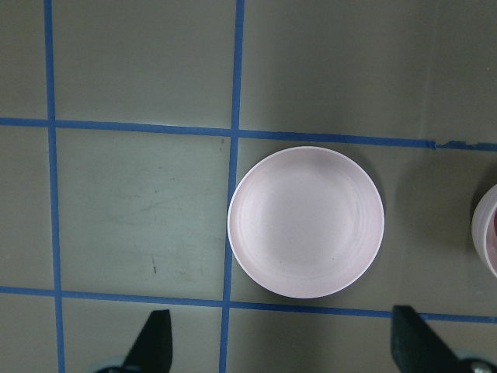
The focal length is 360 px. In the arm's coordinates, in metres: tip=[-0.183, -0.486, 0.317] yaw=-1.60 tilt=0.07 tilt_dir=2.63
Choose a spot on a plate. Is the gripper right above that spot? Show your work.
Plate: pixel (306, 217)
Spot straight below the gripper: (267, 191)
Error right in the picture ~ 0.051 m
Error up in the picture ~ -0.037 m
Picture right, in the arm's axes = (cos(yaw), sin(yaw)) = (cos(-1.60), sin(-1.60)) = (-0.029, -1.000)
Picture up, in the arm's axes = (-sin(yaw), cos(yaw)) = (1.000, -0.029)
Move = error right * picture right + error up * picture up = 0.051 * (-0.029, -1.000) + (-0.037) * (1.000, -0.029) = (-0.038, -0.050) m
New position = tip + move = (-0.183, -0.486) + (-0.038, -0.050) = (-0.221, -0.536) m
Length of the move = sqrt((-0.038)**2 + (-0.050)**2) = 0.063 m
Lined up (within 0.02 m)? 0.063 >= 0.02, so no
